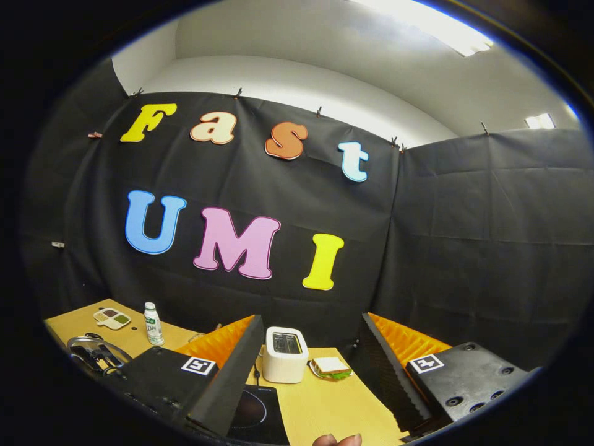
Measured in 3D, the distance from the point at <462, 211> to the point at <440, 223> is 13.6 cm.
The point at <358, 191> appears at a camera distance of 104.2 cm.
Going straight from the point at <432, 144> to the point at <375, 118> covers 85.2 cm.
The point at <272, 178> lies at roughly 95.3 cm from the camera.
